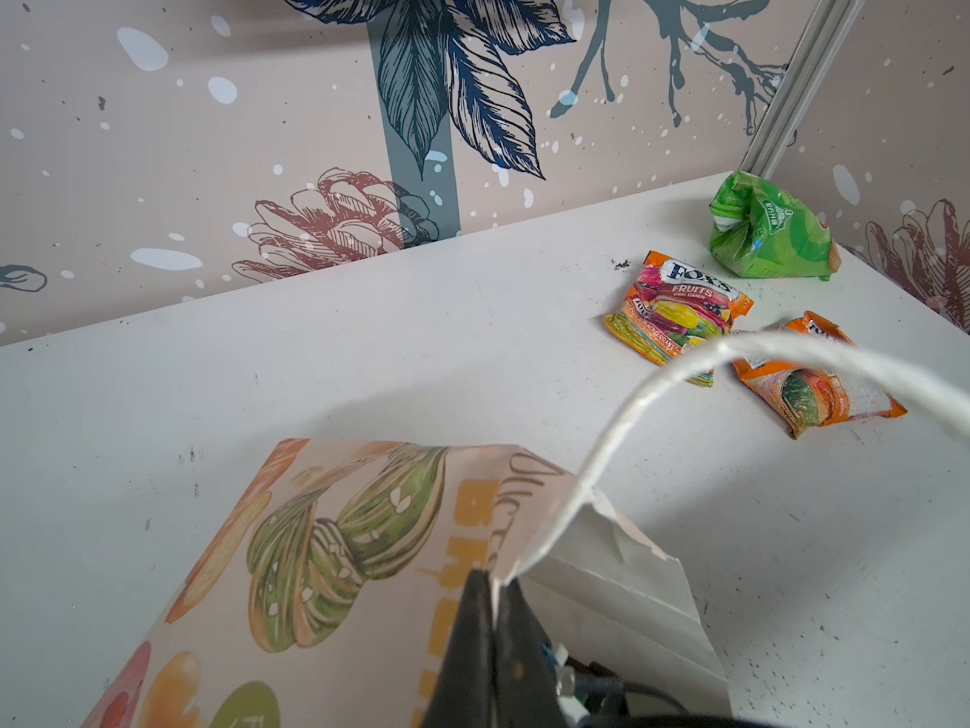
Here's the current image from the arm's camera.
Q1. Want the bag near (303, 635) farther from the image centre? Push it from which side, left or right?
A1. right

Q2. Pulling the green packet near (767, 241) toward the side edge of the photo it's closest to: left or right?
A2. right

